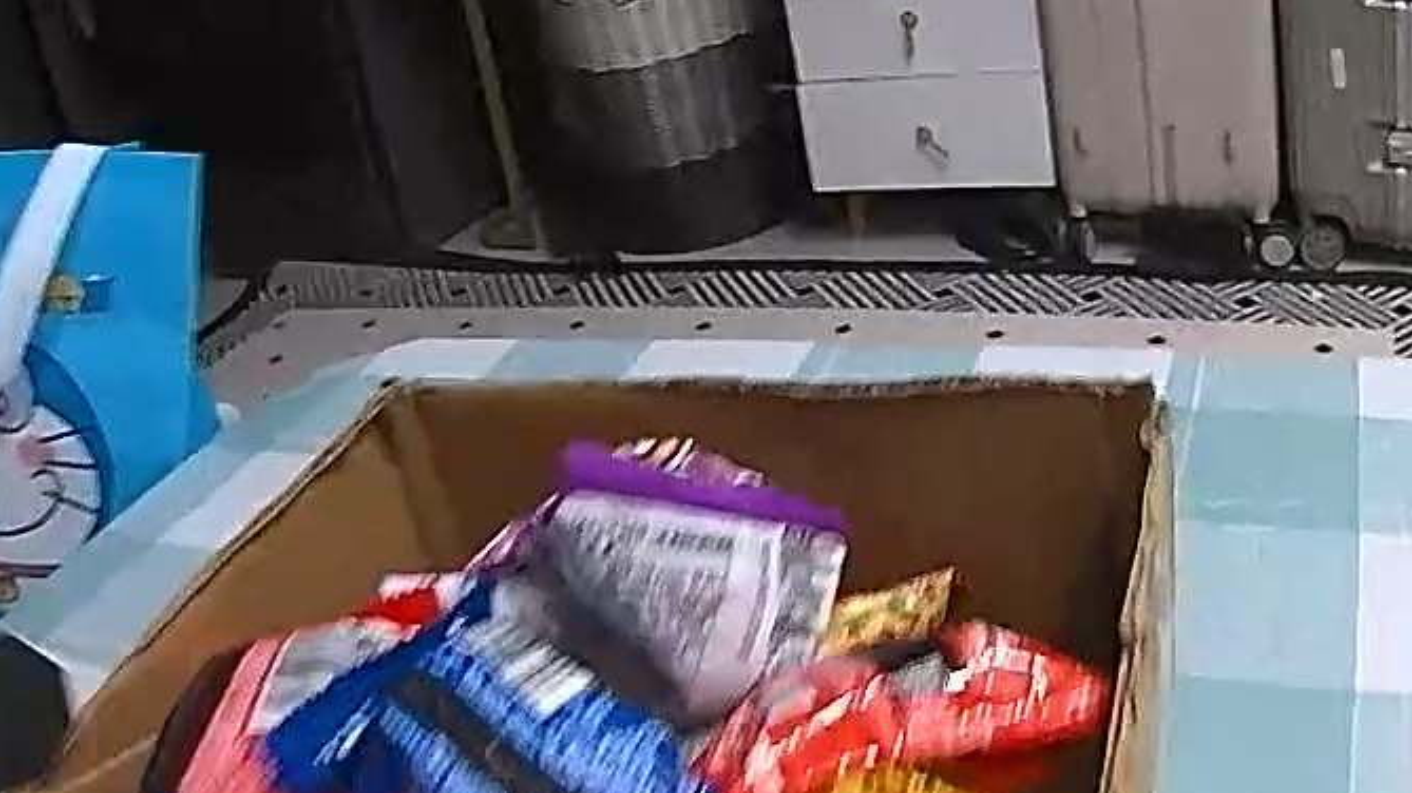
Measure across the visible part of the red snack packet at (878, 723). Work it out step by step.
Physical size ≈ 6.0 cm
Edge pixels: (708, 787), (1066, 655)
Size in pixels = √((1066 - 708)² + (787 - 655)²) = 382 px
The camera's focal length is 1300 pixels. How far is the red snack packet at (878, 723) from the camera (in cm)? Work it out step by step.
Depth = focal length · physical size / size in pixels = 1300 · 6.0 / 382 = 20.4 cm
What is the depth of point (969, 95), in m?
1.650
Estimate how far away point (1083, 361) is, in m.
0.503
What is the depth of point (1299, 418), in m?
0.429
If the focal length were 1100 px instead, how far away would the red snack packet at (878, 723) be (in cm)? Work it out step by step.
Depth = focal length · physical size / size in pixels = 1100 · 6.0 / 382 = 17.3 cm
